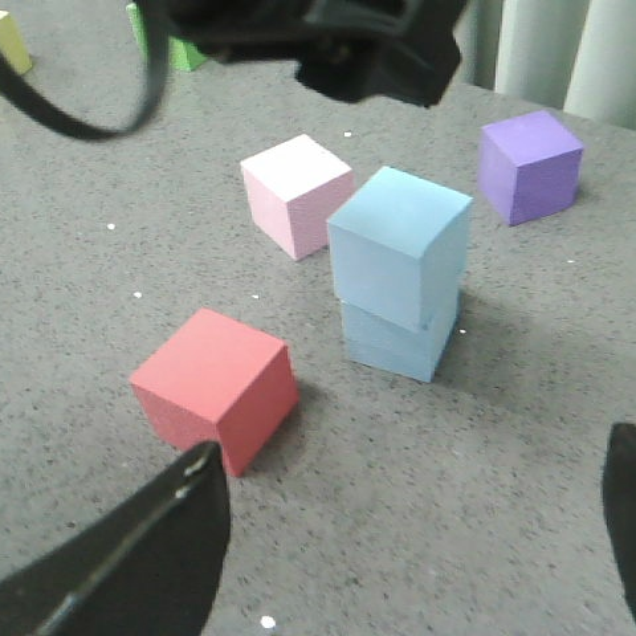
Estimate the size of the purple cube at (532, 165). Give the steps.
Actual size ≈ 8.7 cm
Opposite edges: (479, 181), (582, 151)
Size in the image = √((582 − 479)² + (181 − 151)²) = 107 px
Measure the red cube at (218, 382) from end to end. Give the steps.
Actual size ≈ 8.6 cm
Opposite edges: (171, 444), (259, 331)
Size in the image = √((259 − 171)² + (444 − 331)²) = 143 px
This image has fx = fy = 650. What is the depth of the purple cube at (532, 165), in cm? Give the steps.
Distance = focal length × actual size / size in the image = 650 × 8.7 / 107 = 52.9 cm
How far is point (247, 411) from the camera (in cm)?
36.0
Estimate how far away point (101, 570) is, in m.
0.074
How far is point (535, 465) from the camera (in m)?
0.384
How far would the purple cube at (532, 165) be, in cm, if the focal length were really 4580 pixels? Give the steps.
Distance = focal length × actual size / size in the image = 4580 × 8.7 / 107 = 372.4 cm
